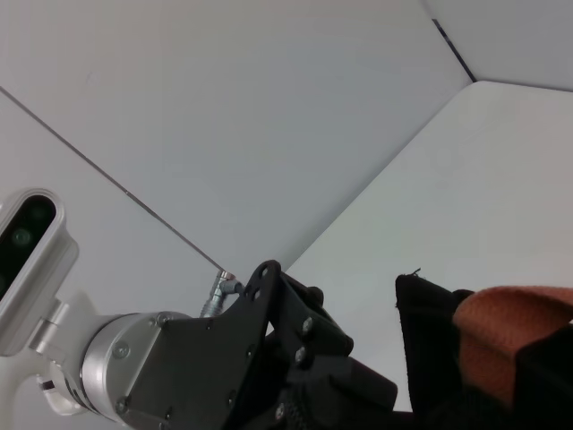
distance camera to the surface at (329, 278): 26 in
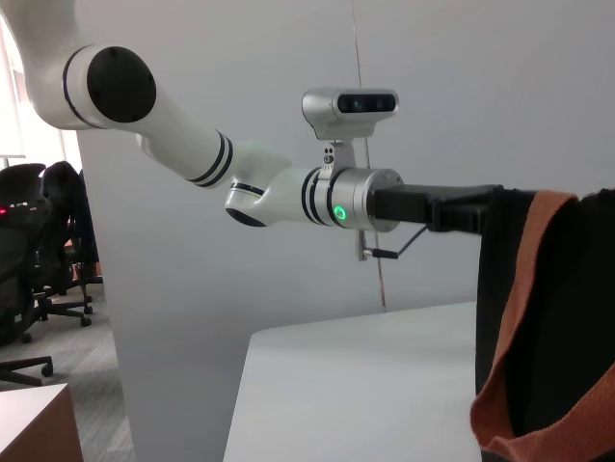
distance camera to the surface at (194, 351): 35 in
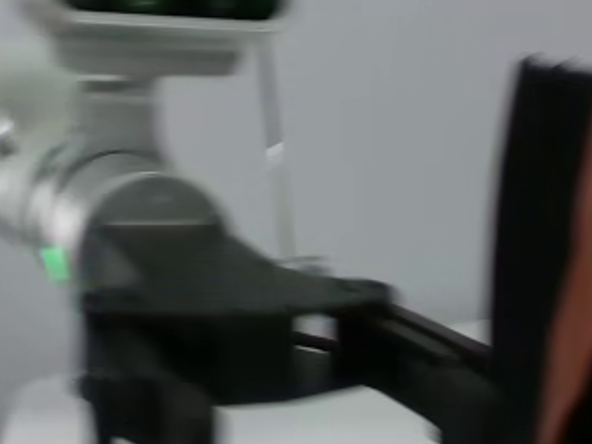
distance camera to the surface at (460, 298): 36 in
